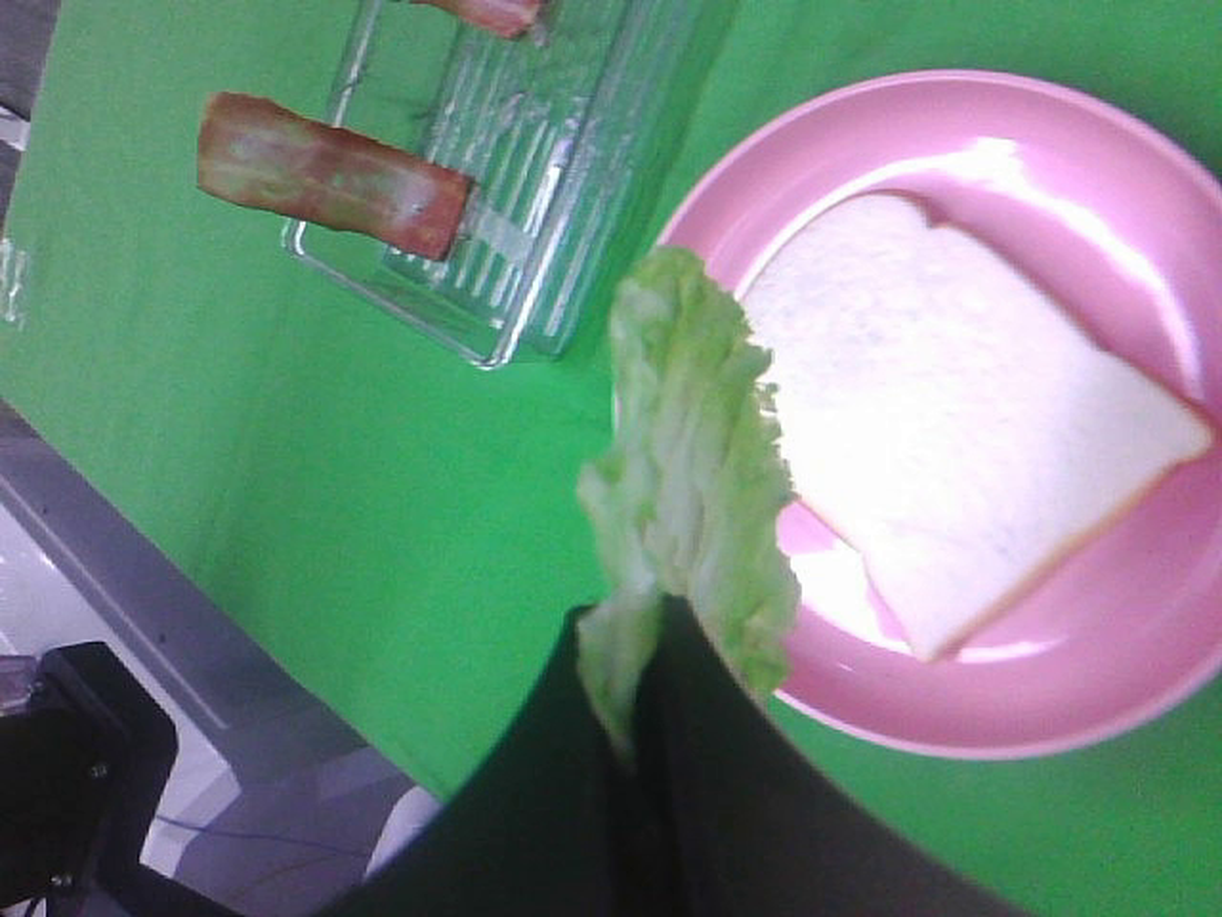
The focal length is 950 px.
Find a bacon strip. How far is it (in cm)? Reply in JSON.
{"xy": [277, 161], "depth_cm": 39.4}
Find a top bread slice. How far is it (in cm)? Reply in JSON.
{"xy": [965, 438], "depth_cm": 29.6}
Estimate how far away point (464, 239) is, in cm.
43.4
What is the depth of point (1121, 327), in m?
0.29
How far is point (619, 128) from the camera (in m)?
0.39
